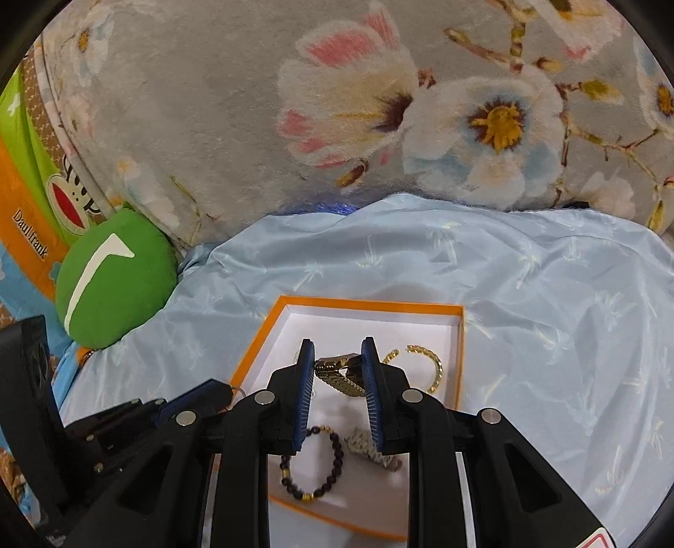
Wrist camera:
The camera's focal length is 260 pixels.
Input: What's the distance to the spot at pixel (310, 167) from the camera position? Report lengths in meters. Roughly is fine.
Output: around 0.32 m
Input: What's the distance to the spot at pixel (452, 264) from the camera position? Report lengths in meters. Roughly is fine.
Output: around 0.26 m
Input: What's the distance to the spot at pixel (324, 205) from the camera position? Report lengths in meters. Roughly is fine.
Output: around 0.37 m
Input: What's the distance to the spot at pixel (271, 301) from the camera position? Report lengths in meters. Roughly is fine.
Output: around 0.34 m
